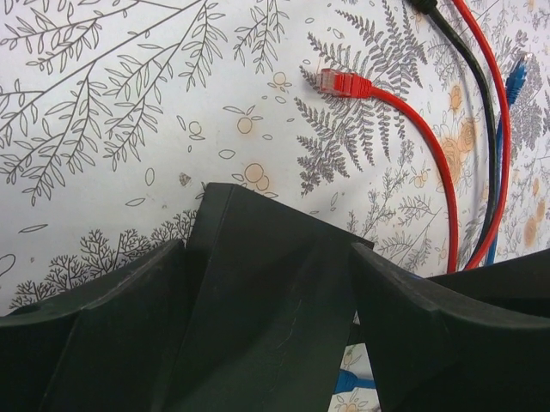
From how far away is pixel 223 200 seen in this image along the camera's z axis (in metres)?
0.137

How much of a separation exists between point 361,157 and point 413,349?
0.509 feet

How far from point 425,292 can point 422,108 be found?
20.8cm

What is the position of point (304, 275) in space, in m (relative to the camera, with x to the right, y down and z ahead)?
(0.017, 0.032, 0.161)

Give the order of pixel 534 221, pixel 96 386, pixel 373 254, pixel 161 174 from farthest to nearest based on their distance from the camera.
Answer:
pixel 534 221, pixel 161 174, pixel 373 254, pixel 96 386

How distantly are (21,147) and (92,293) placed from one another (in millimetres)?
68

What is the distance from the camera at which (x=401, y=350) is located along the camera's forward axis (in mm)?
90

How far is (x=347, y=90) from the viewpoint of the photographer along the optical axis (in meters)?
0.197

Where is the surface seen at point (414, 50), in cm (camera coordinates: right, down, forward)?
(10.7, -11.6, 24.4)

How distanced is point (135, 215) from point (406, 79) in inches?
8.17

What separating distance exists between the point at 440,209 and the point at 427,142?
60 millimetres

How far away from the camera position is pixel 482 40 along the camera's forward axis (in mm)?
281

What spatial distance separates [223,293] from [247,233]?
0.086 ft

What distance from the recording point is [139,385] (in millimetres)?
101

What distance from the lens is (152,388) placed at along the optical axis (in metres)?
0.113

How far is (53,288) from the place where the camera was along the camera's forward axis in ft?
0.413

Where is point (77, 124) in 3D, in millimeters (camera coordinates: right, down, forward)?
(-72, -32, 126)

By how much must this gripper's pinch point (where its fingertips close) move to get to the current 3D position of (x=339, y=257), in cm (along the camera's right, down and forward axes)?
(3.9, 0.7, 2.6)

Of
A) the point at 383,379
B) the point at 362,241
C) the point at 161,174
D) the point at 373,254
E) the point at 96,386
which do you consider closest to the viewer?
the point at 96,386

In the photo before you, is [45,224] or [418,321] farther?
[45,224]

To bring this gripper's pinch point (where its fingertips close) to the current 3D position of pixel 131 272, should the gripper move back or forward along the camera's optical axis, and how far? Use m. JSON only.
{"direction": "back", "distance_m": 0.046}

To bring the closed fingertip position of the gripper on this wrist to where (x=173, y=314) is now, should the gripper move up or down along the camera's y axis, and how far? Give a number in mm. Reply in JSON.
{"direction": "down", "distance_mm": 23}

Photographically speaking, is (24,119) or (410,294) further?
(24,119)

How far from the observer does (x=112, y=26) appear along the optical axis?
0.130 metres

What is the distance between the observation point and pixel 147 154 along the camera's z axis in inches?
5.58

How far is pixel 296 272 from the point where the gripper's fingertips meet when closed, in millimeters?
20

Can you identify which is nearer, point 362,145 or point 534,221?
point 362,145
